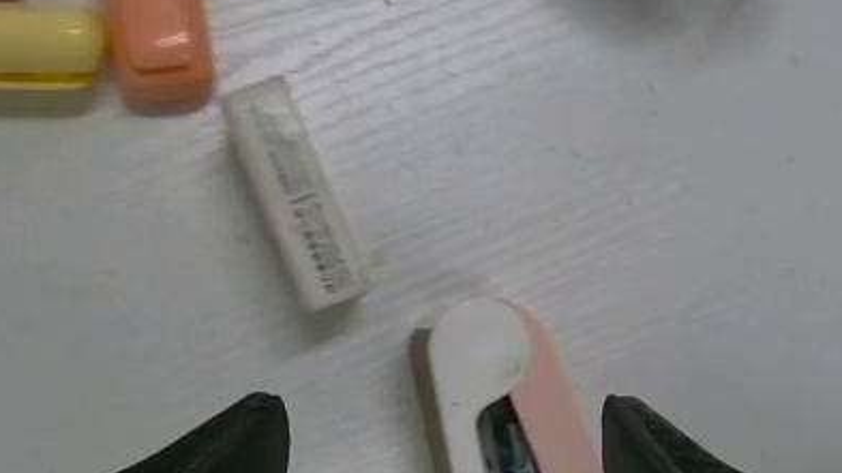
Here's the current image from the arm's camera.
What is the projected distance from the fingertips to the white eraser at pixel (324,260) along the approach direction? (Unit: inches) Number only. 2.1
Which way should I jog the tool to line it up with the white eraser at pixel (324,260), left or right? left
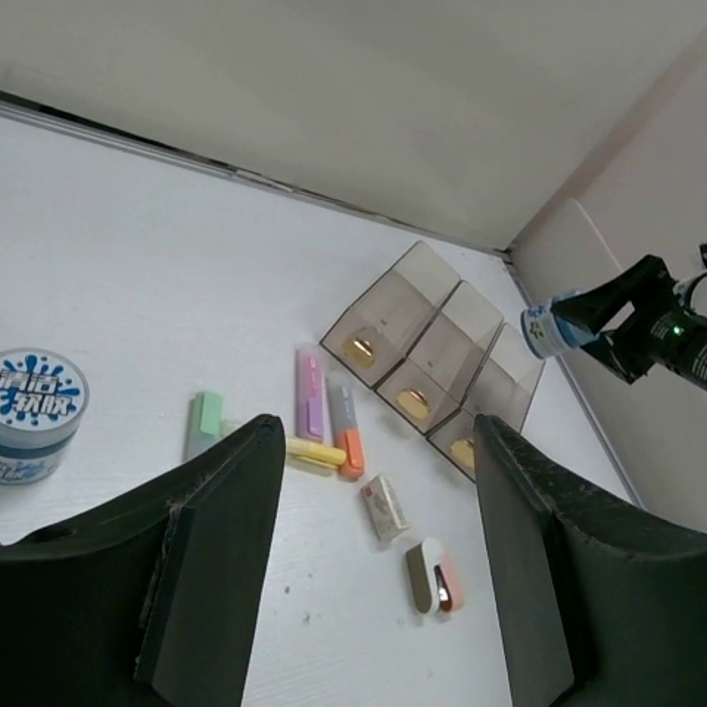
What is the projected distance from the fingertips to the white eraser at pixel (385,508) along the approach direction? (Unit: inches) Number only. 5.7
Which way should I jog the tool to line it up with the blue-and-white round container at pixel (28,398), left or right? left
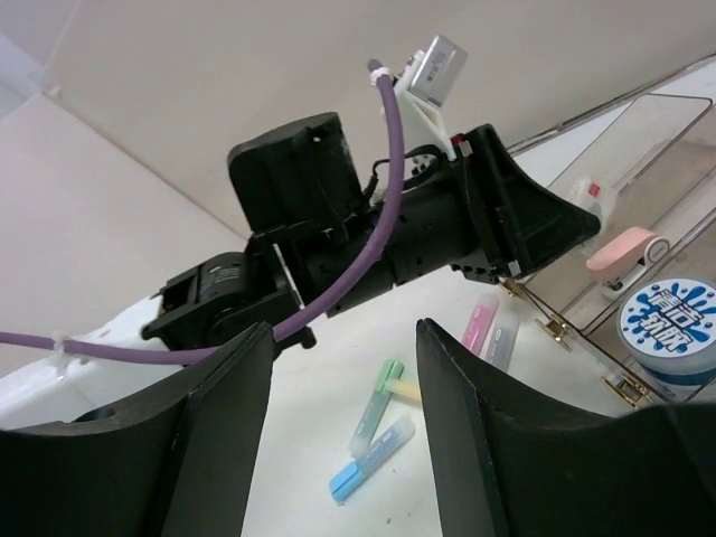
What is the projected distance from the fingertips to the blue-and-white round container at pixel (667,318) along the approach direction? (Unit: inches) Number only. 2.8
Which way should I jog the tool to line it up with the blue-and-white round container at pixel (667,318), left or right? right
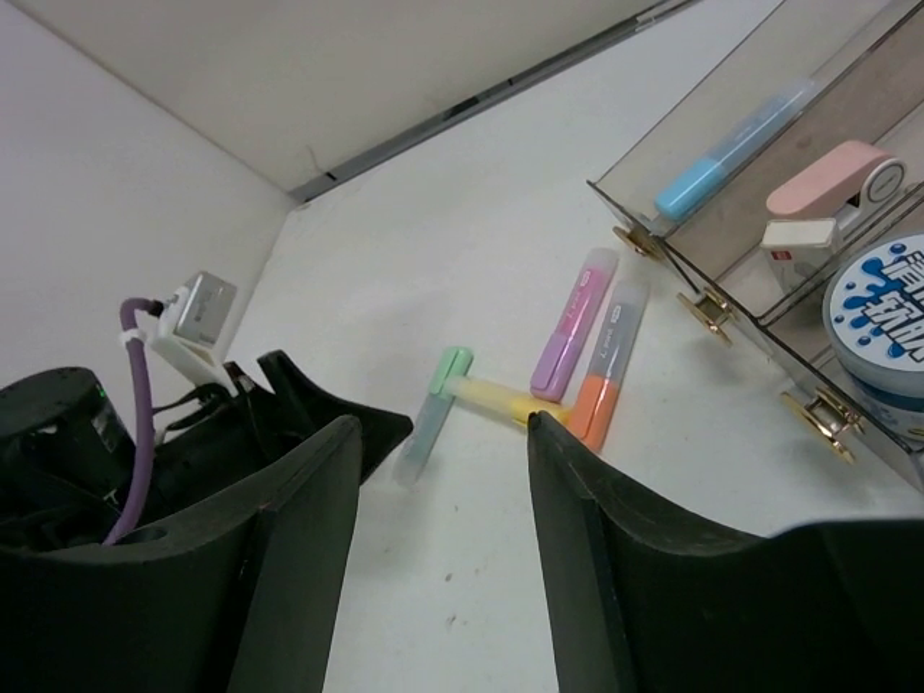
What is the projected distance from the fingertips to the orange highlighter at pixel (592,415) along the approach direction? (Unit: inches) Number only. 4.3
Which way should I jog the tool to line it up with the yellow highlighter at pixel (514,404), left or right? right
